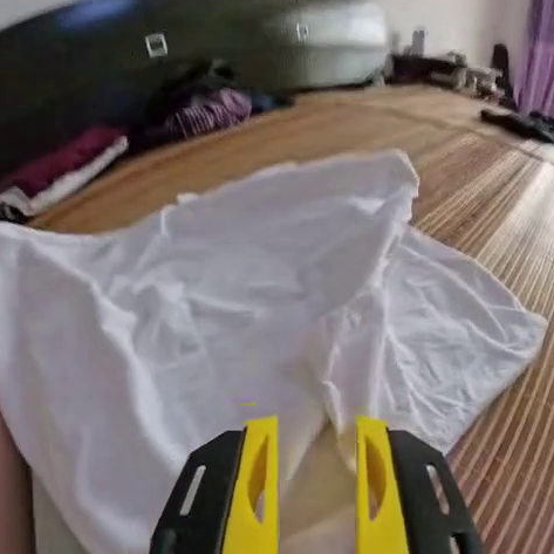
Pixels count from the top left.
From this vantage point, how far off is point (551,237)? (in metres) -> It's about 0.479 m away.
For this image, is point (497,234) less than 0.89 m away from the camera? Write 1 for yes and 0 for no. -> 1
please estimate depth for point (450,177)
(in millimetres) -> It's 654 mm away.
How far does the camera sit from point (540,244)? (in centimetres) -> Looks like 46.1 cm.
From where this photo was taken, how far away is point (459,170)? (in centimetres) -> Maybe 68.9 cm.
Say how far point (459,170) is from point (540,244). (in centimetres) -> About 29.3 cm, straight-line.
